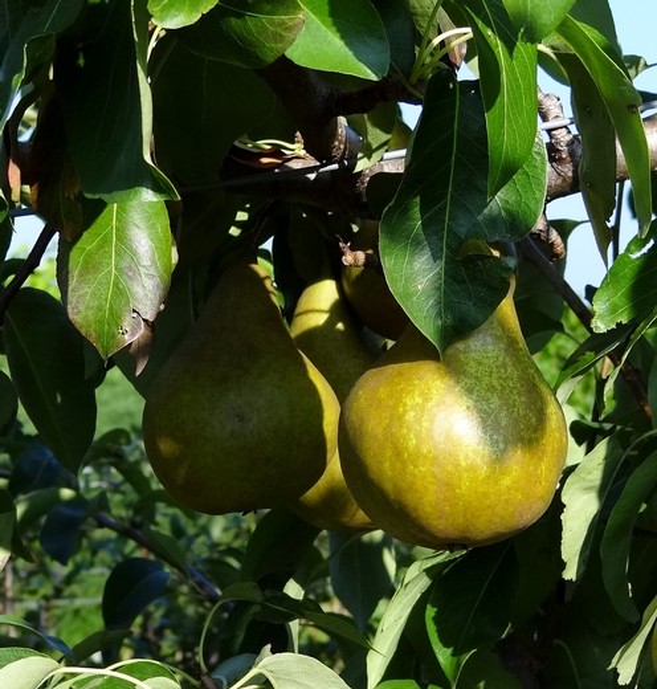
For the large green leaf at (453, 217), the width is 4.8cm.
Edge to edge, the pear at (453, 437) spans 7.4cm.
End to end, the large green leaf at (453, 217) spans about 8.8cm.
